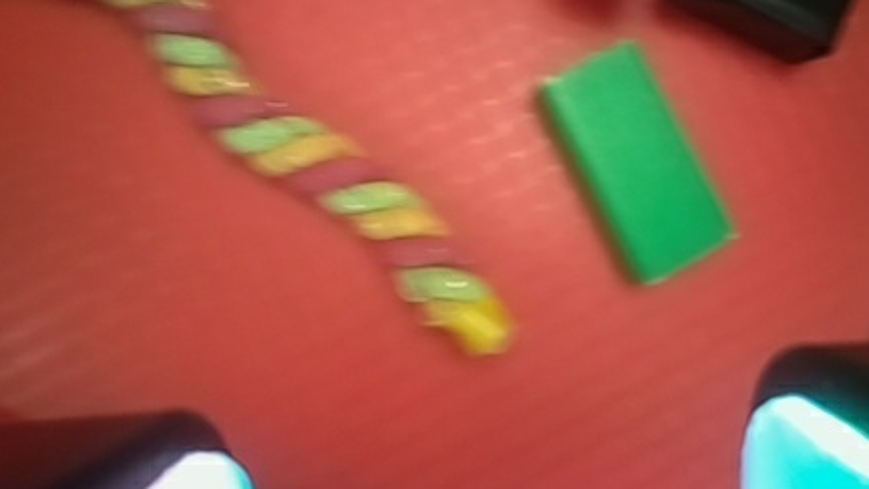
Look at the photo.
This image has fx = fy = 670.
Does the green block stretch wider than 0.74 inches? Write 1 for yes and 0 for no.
1

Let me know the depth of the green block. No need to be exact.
About 7 inches

